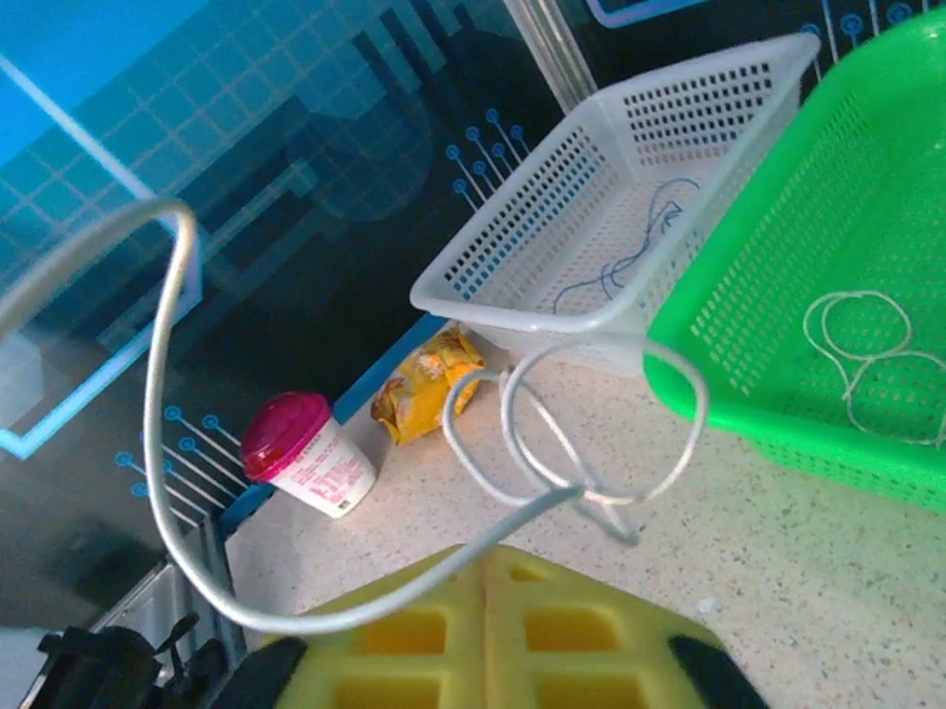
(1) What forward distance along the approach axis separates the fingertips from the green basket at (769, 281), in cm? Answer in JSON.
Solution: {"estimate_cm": 29.9}
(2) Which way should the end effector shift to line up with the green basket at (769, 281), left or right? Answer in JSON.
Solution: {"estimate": "right"}
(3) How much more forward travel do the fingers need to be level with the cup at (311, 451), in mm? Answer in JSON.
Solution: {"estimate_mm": 353}
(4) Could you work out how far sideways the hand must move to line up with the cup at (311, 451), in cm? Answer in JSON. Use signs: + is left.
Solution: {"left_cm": 14.7}
